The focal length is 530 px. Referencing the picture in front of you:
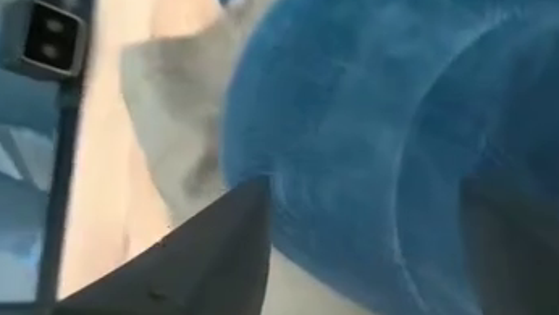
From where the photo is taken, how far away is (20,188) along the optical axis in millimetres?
904

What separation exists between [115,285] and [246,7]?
238 mm

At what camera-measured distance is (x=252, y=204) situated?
0.291 feet

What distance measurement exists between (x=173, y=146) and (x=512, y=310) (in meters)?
0.21

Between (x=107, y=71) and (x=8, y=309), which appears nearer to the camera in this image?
(x=8, y=309)

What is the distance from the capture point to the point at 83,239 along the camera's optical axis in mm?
365

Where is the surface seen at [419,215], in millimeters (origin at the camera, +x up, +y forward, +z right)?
(-17, 156, 42)

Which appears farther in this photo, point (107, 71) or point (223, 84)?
point (107, 71)

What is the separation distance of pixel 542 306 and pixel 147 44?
0.27m

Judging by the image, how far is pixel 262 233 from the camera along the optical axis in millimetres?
93

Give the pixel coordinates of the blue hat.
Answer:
[456,121]

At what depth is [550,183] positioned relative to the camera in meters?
0.15

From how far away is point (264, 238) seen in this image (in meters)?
0.10

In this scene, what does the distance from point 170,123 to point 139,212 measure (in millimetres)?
97

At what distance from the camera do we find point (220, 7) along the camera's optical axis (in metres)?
0.34

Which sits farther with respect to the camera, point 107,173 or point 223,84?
point 107,173

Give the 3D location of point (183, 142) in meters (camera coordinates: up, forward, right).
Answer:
(0.008, 0.267, -0.048)

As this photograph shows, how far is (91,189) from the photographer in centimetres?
36.9
